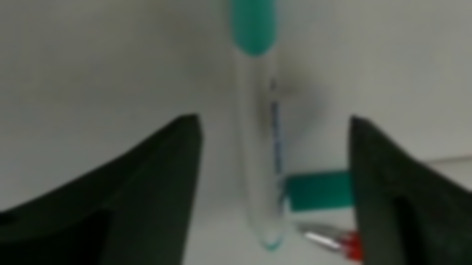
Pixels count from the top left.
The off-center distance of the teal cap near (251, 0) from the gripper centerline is 0.005 metres to the left.
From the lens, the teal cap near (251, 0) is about 0.141 metres away.
